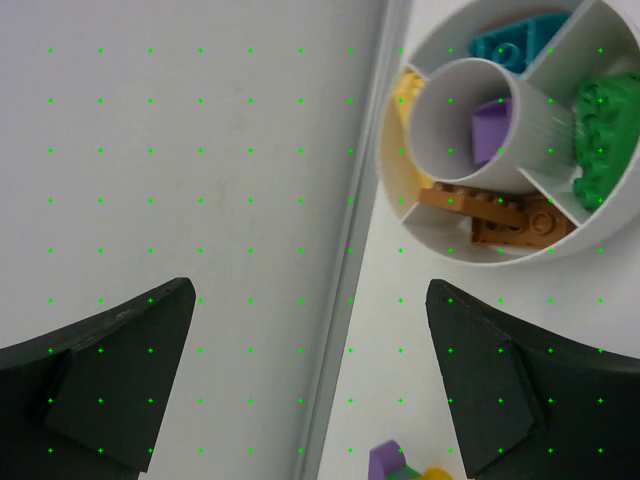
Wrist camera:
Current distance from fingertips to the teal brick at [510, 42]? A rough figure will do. 0.20 m
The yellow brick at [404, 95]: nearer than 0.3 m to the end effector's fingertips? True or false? true
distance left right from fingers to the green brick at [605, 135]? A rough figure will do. 0.14 m right
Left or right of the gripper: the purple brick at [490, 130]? right
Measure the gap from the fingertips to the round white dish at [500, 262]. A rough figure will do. 0.12 m
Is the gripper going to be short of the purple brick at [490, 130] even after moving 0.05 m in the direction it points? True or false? true
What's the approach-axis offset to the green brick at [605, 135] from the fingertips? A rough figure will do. 0.07 m
